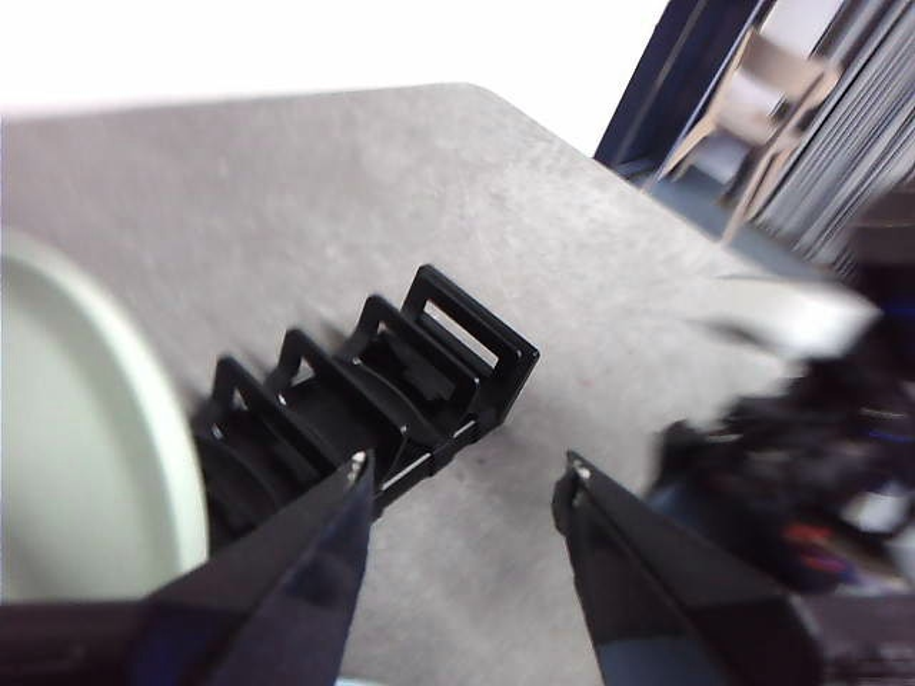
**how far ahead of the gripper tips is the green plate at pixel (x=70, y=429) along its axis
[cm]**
Approximately 12.7 centimeters.

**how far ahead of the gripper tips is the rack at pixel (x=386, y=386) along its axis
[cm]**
Approximately 32.1 centimeters.

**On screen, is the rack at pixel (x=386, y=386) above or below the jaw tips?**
In the shot, the rack at pixel (x=386, y=386) is above the jaw tips.

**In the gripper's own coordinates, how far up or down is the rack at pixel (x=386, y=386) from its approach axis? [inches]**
Go 4.8 inches down.

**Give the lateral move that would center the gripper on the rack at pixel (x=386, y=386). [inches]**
2.4 inches left, approximately.

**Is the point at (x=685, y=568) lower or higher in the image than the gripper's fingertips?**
The point at (x=685, y=568) is lower in the image.

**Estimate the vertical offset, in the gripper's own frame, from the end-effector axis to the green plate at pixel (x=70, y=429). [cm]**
Move 5.2 centimeters down.

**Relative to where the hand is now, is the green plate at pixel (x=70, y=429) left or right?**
The answer is left.

